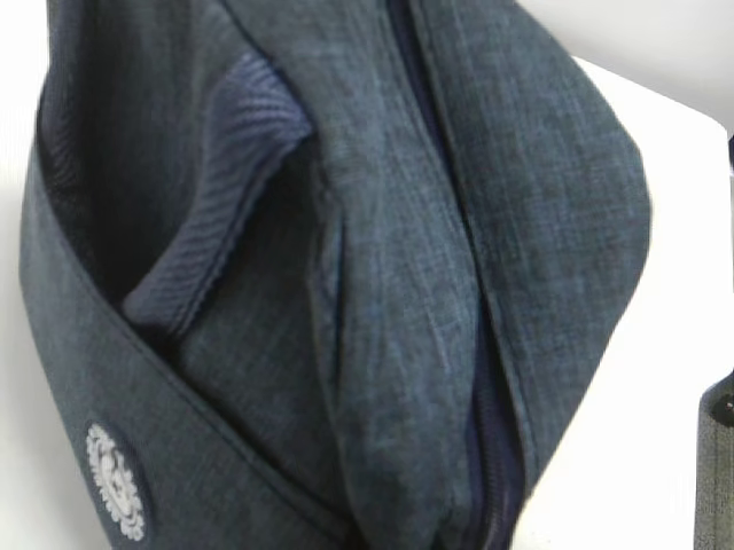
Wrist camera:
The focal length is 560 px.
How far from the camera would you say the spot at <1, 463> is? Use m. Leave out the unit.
0.225

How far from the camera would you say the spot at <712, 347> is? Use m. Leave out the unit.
0.352

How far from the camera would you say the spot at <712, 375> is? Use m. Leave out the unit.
0.341

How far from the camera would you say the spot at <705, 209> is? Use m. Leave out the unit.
0.415

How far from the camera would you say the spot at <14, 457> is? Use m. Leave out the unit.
0.227

